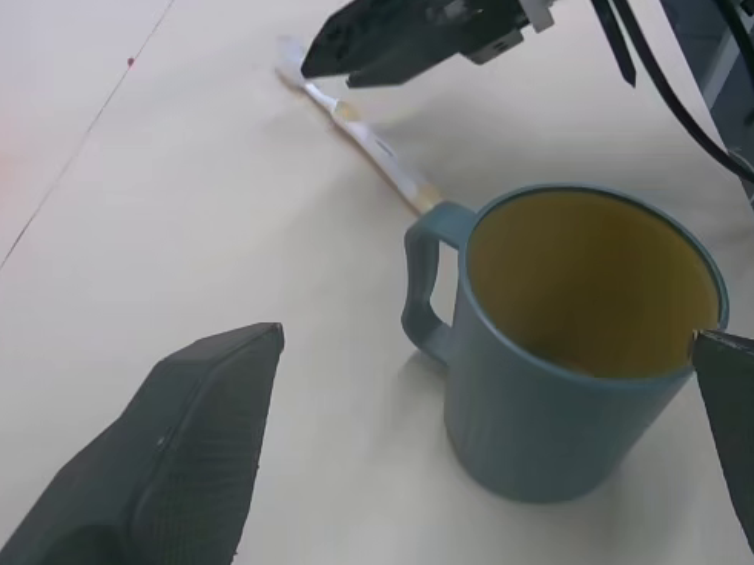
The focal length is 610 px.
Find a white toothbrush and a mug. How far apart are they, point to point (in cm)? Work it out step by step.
White toothbrush: pixel (418, 192), depth ≈ 31.7 cm
Mug: pixel (572, 395), depth ≈ 16.3 cm
Gap in the image plane ≈ 9.7 cm
Depth gap = 31.7 - 16.3 = 15.4 cm
Distance = sqrt(gap in the image plane^2 + depth gap^2) = sqrt(9.7^2 + 15.4^2) = 18.2 cm
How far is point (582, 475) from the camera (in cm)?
20.6
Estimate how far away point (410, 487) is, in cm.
22.3
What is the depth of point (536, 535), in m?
0.214
